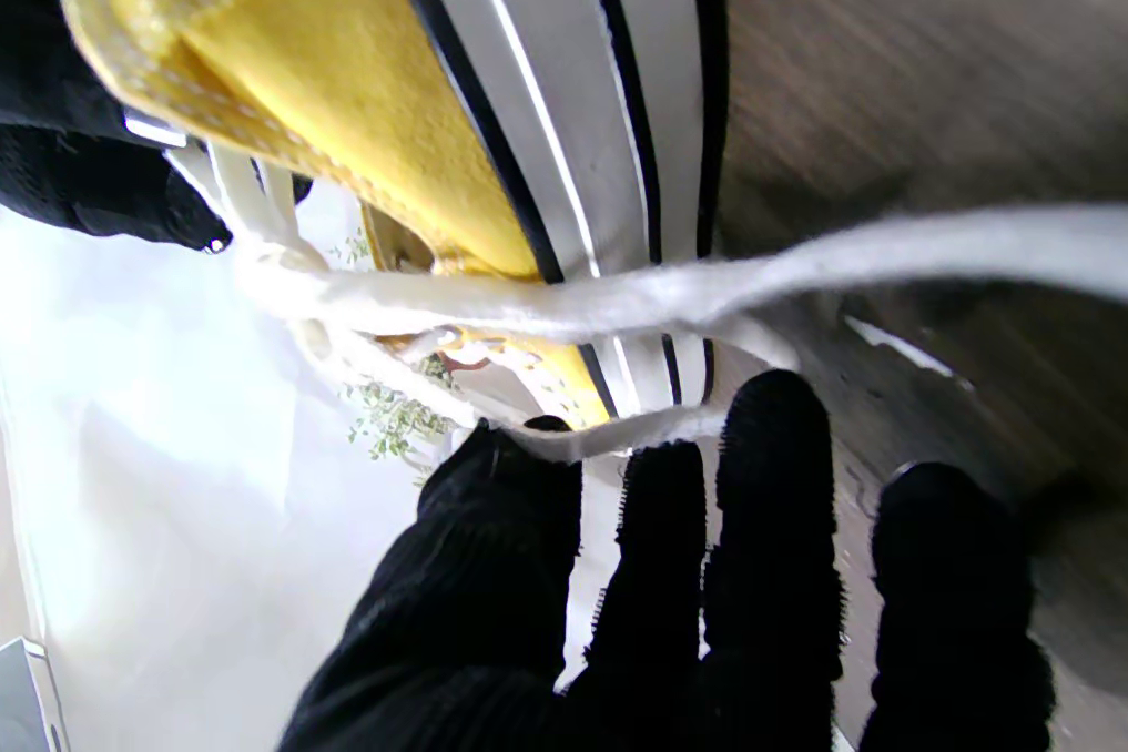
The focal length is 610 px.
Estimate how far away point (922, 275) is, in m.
0.070
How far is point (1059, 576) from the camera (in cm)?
8.2
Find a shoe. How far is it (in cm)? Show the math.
Position in the image: (494, 88)
Edge pixels: (158, 118), (725, 118)
Apparent span = 725 - 158 = 567 px
Real span ≈ 7.3 cm
Distance = focal length · real span / apparent span = 610 · 7.3 / 567 = 7.9 cm
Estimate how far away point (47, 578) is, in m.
0.552
